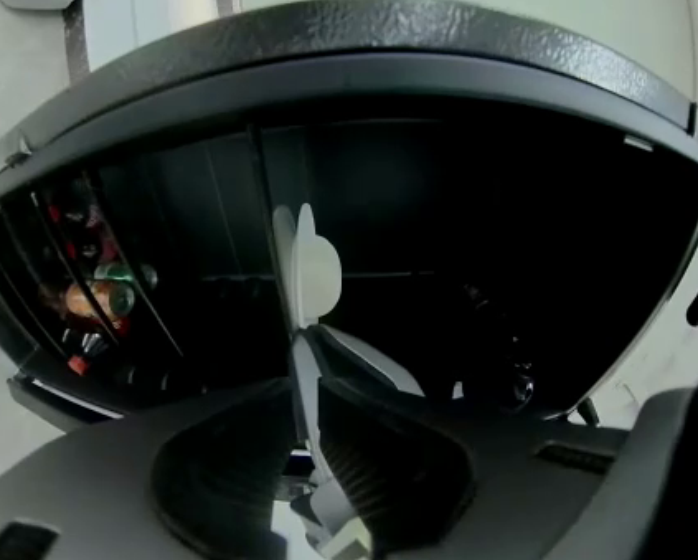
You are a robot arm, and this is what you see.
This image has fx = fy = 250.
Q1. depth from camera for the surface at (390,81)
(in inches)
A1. It's roughly 2.6 in from the lens.

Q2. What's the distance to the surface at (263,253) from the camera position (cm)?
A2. Depth: 41.1 cm.

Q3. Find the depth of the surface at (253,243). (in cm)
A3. Around 39.6 cm.

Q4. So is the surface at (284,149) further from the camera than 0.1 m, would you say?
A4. yes

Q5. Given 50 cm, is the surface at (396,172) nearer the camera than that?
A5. yes

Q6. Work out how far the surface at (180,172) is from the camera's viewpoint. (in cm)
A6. The camera is 30.7 cm from the surface at (180,172).

